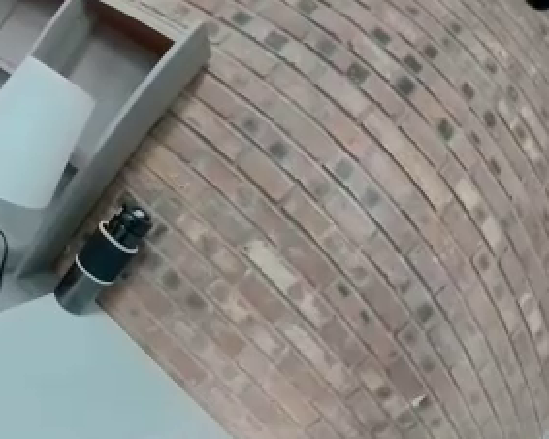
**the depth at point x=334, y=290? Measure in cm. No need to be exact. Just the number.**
64

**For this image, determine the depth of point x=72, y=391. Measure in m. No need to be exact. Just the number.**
0.33

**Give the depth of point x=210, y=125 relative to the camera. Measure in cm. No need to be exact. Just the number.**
62

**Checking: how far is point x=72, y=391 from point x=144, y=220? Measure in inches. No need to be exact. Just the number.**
13

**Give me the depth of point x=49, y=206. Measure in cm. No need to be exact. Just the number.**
55

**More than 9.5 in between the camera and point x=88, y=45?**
Yes.

